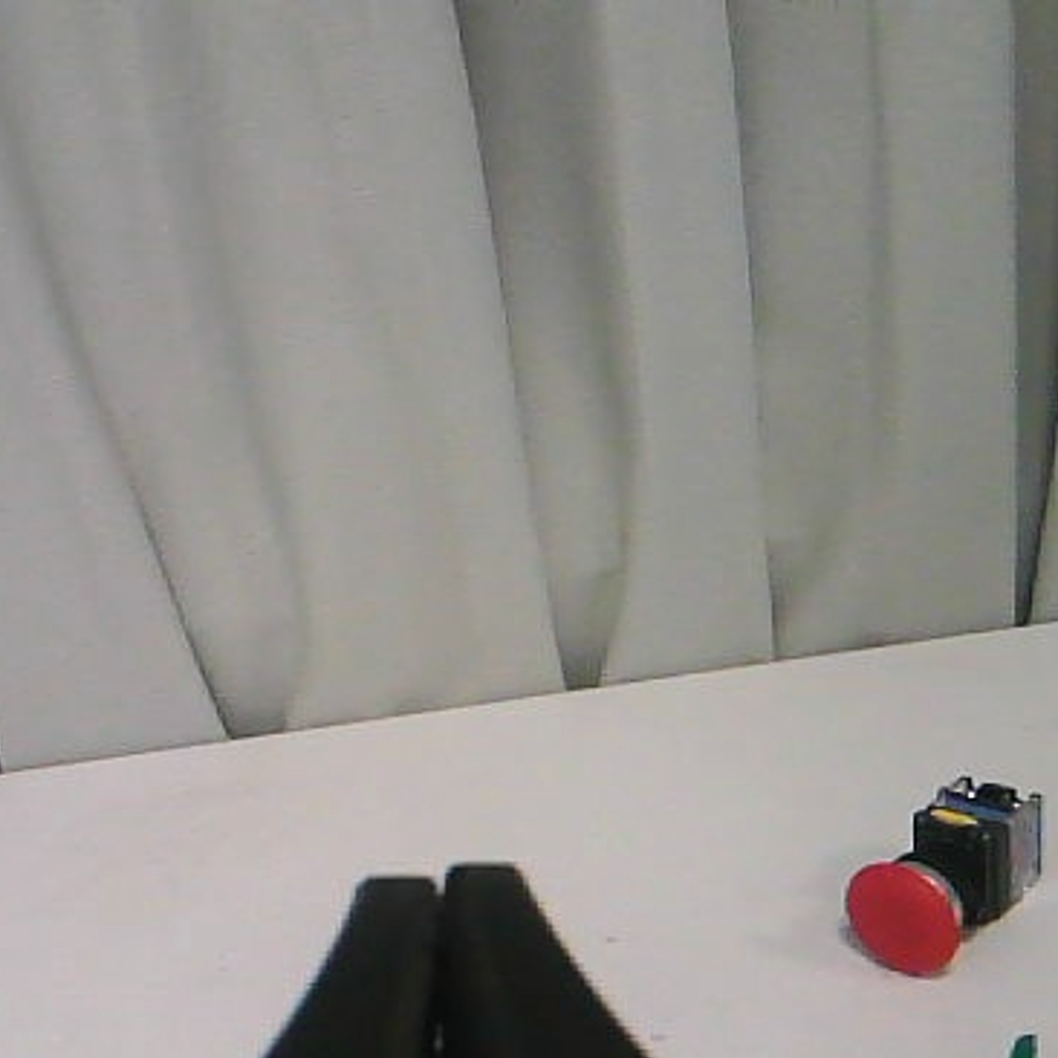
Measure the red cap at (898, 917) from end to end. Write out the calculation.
Physical size: about 3.3 cm
Edges: (851, 917), (961, 917)
Apparent size = 961 - 851 = 110 px
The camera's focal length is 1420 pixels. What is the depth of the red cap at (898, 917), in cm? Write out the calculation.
Depth = focal length * physical size / apparent size = 1420 * 3.3 / 110 = 42.6 cm
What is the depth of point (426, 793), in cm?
59.0
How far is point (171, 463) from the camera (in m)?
0.604
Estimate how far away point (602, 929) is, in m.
0.484
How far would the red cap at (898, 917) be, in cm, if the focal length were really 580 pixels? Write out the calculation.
Depth = focal length * physical size / apparent size = 580 * 3.3 / 110 = 17.4 cm
